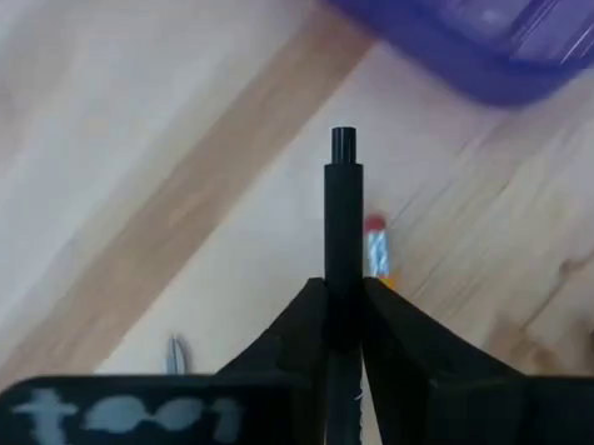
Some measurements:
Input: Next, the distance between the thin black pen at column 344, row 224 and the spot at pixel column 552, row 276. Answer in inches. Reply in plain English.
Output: The real-world distance between the thin black pen at column 344, row 224 and the spot at pixel column 552, row 276 is approximately 2.9 inches.
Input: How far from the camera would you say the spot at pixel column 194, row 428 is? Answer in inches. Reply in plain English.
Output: From the viewpoint of this photo, the spot at pixel column 194, row 428 is 1.4 inches away.
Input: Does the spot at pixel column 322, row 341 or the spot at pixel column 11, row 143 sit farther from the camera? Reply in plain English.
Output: Given the spot at pixel column 322, row 341 and the spot at pixel column 11, row 143, the farther one from the lens is the spot at pixel column 11, row 143.
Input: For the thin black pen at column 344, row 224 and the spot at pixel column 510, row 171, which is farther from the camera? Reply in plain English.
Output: Looking at the thin black pen at column 344, row 224 and the spot at pixel column 510, row 171, the one further back is the spot at pixel column 510, row 171.
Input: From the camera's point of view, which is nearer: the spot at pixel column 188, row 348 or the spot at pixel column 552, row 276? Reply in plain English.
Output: Out of the spot at pixel column 188, row 348 and the spot at pixel column 552, row 276, closest to the camera is the spot at pixel column 552, row 276.
